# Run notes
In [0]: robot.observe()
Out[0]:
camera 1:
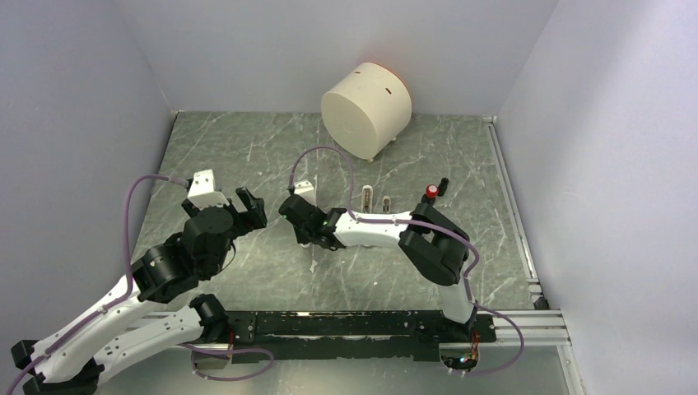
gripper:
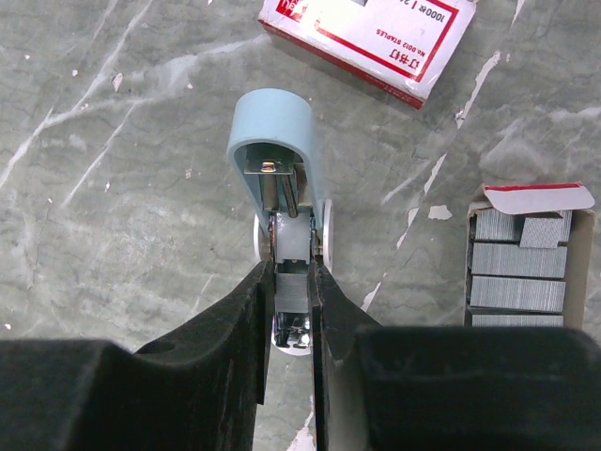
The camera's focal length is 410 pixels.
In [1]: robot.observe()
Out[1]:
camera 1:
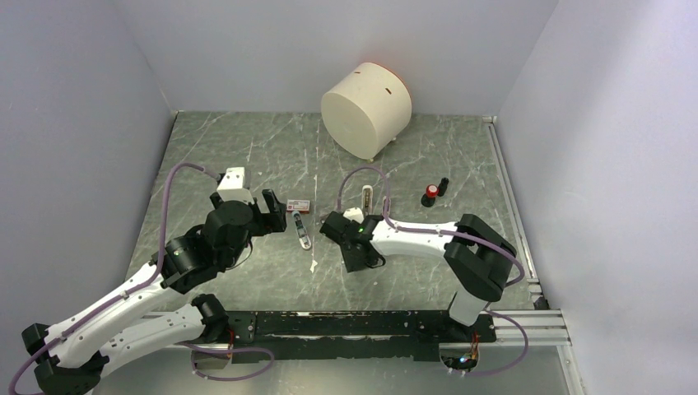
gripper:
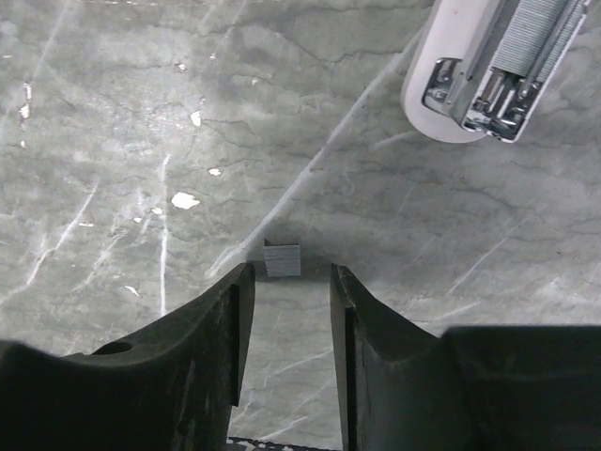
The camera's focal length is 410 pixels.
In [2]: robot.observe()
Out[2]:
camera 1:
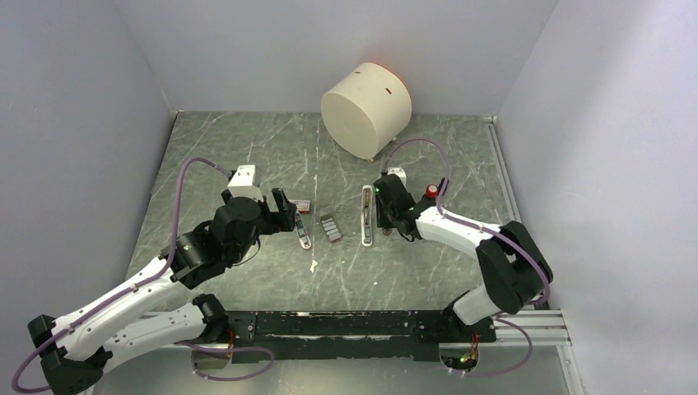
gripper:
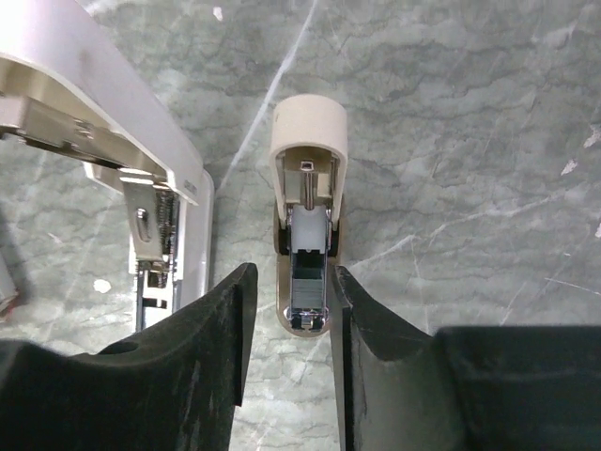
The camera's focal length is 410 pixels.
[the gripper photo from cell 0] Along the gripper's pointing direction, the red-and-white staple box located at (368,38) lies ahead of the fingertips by 0.059 m.
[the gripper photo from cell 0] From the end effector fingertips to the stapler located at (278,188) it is 0.039 m.
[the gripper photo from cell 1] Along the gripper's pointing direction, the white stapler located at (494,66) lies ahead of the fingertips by 0.005 m.
